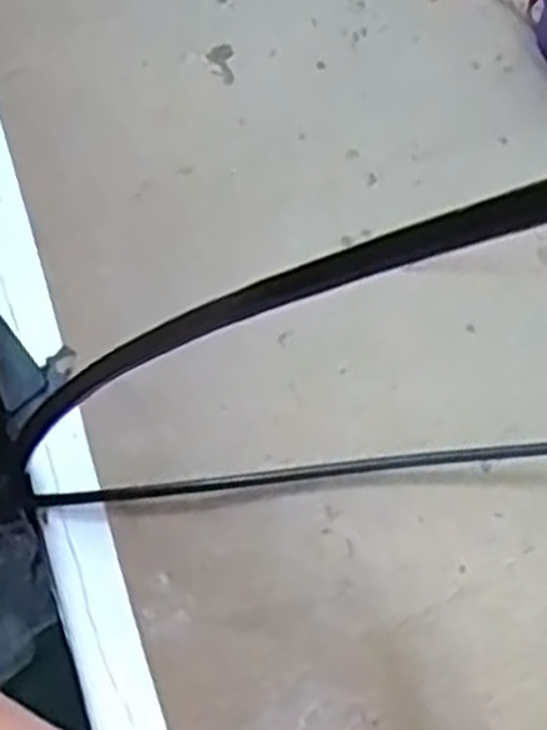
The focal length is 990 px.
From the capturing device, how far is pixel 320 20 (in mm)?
376

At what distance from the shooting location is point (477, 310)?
31.2 centimetres

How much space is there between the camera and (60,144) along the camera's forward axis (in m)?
0.34

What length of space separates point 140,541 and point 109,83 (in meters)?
0.17

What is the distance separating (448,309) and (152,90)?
0.449 feet

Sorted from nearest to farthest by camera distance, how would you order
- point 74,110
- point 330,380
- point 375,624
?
point 375,624 → point 330,380 → point 74,110

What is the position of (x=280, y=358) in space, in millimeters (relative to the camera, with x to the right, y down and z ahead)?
(2, -2, 300)

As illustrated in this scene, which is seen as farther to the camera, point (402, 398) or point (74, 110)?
point (74, 110)

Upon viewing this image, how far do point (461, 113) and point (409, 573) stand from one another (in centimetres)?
17.1

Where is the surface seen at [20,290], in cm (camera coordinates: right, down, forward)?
(-8.2, -2.4, 32.0)

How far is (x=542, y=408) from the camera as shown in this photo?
0.988ft

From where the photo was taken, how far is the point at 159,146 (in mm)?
342

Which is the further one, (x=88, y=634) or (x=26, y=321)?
(x=26, y=321)

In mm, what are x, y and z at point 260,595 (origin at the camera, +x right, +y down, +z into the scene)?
(-3, 61, 269)

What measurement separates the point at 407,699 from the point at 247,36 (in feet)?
0.79

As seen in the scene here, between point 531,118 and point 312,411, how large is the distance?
0.478 feet

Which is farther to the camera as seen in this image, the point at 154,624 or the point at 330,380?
the point at 330,380

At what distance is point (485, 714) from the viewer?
10.08 inches

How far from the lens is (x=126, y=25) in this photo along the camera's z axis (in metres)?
0.37

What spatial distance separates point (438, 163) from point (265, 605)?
16.3 cm

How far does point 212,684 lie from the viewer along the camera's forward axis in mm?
261

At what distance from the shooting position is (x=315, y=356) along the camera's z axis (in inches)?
11.84

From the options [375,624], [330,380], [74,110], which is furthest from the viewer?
[74,110]
